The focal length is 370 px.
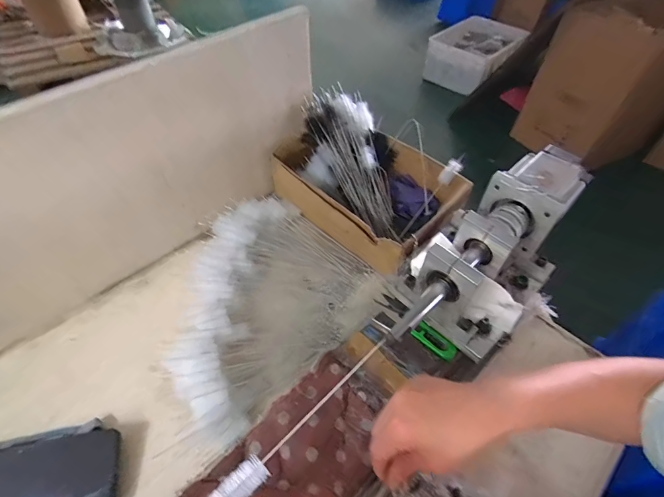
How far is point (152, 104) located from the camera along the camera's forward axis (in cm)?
45.9

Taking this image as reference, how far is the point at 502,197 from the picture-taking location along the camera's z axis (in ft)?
1.488

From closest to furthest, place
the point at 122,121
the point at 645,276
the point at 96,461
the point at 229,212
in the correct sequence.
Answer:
the point at 96,461 < the point at 122,121 < the point at 229,212 < the point at 645,276

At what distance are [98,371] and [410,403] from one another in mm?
403

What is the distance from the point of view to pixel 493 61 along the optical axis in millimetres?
2334

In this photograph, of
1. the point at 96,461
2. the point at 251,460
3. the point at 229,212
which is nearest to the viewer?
the point at 251,460

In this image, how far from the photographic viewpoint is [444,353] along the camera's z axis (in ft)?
1.454

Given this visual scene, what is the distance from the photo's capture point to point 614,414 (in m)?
0.305

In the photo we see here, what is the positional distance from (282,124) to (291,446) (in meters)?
0.473

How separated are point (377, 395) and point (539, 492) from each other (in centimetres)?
20.2

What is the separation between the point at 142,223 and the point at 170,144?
0.417ft

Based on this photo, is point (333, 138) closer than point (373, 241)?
No

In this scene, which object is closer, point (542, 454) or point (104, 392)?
point (542, 454)

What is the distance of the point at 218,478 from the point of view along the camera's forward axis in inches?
13.75

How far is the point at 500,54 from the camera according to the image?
7.593 ft

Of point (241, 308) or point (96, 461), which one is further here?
point (241, 308)

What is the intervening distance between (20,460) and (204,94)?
0.479 metres

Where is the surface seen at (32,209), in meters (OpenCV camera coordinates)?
(-0.358, -0.046, 0.443)

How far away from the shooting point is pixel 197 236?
0.602 m

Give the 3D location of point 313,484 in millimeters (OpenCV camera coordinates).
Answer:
(-18, 226, 354)

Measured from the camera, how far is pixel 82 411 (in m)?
0.444

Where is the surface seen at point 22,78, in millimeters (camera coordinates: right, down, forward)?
(-1792, -981, 2143)

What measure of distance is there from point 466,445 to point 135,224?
0.502m
